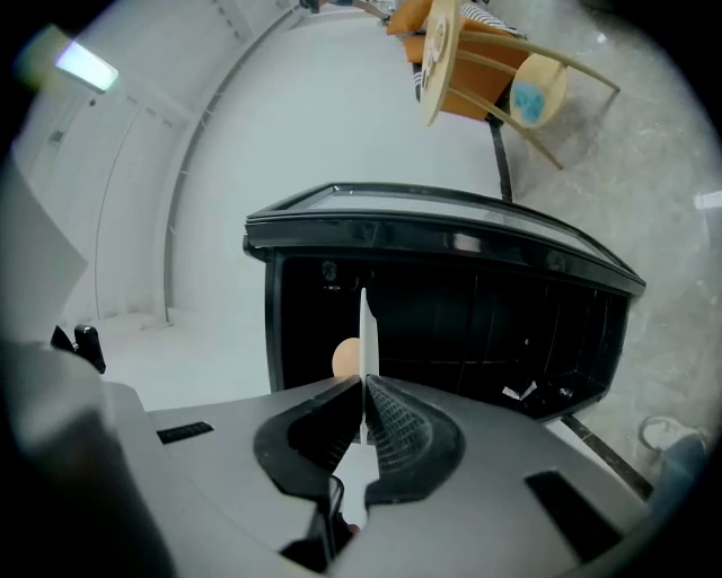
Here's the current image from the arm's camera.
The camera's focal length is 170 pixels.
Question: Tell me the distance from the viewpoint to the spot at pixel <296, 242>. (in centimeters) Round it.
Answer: 21 centimeters

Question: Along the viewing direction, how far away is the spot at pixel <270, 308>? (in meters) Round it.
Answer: 0.27 meters

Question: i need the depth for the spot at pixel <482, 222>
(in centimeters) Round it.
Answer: 17 centimeters

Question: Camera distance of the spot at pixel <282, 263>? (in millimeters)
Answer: 262 millimeters

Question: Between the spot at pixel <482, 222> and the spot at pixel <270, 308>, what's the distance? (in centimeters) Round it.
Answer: 34 centimeters

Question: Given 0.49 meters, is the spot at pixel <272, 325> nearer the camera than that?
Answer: yes

